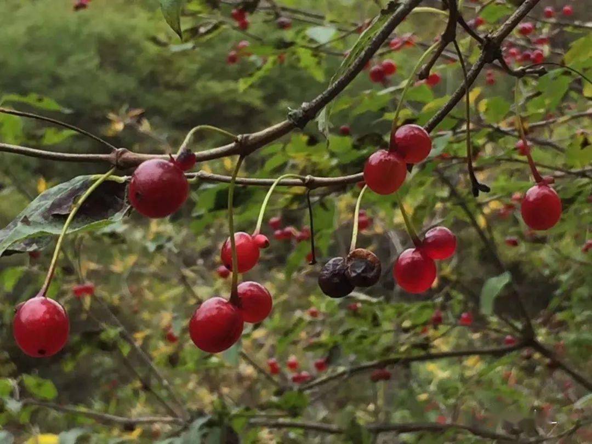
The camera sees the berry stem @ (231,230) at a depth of 0.13 m.
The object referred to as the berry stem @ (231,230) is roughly 0.02 m long.
